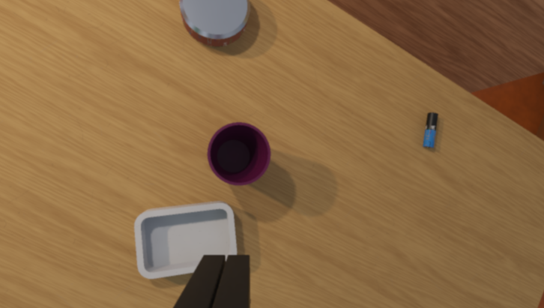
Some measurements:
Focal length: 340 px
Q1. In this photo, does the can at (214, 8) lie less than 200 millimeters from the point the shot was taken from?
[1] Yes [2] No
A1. [2] No

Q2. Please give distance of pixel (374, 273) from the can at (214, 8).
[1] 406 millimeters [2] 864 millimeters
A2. [1] 406 millimeters

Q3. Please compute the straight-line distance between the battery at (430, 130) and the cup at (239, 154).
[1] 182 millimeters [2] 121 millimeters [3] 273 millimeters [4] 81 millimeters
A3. [3] 273 millimeters

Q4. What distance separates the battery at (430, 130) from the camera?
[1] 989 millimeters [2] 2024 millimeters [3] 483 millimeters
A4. [3] 483 millimeters

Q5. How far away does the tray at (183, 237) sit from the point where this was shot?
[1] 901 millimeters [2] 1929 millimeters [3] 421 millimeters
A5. [3] 421 millimeters

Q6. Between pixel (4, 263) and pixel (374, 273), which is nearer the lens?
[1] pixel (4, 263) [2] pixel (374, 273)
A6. [1] pixel (4, 263)

